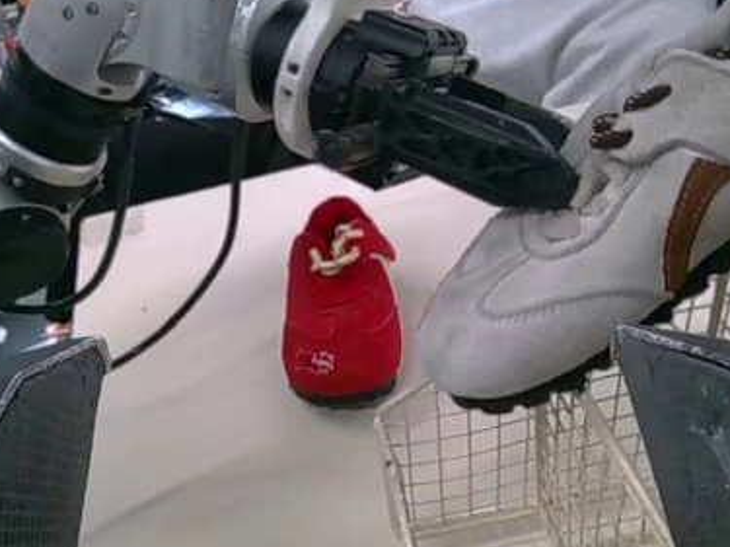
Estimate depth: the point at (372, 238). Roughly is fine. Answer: 49 cm
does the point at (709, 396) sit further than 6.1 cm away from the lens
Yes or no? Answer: Yes
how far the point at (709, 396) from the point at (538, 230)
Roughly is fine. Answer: 16 cm
